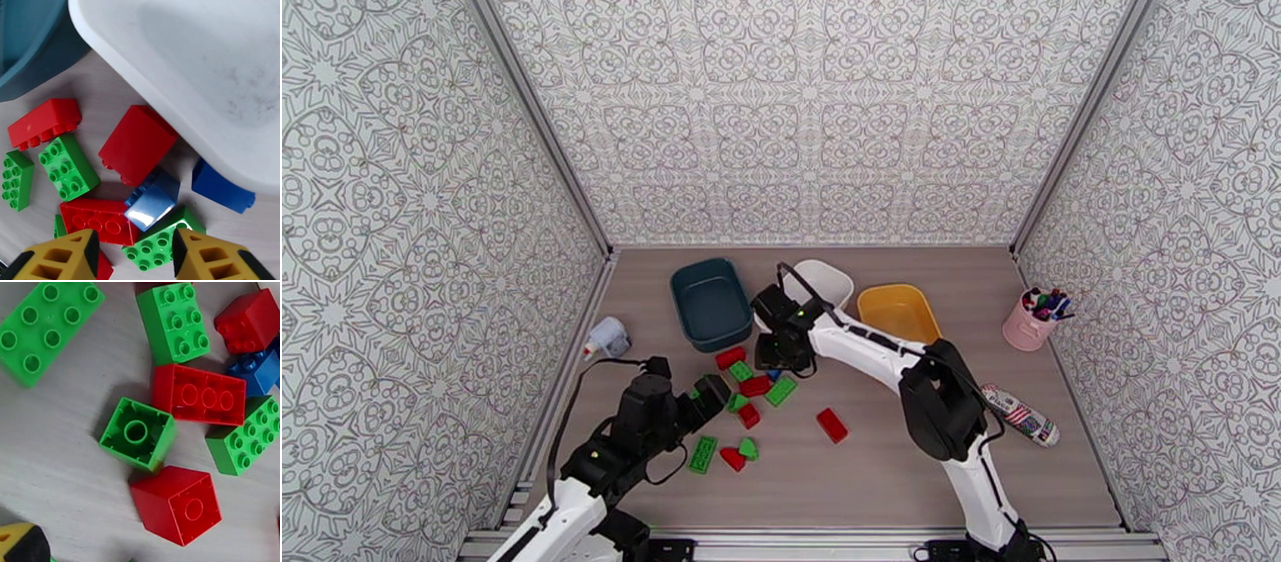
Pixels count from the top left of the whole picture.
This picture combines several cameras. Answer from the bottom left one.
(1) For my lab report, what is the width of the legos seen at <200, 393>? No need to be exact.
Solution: 3 cm
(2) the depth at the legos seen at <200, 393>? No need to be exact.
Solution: 22 cm
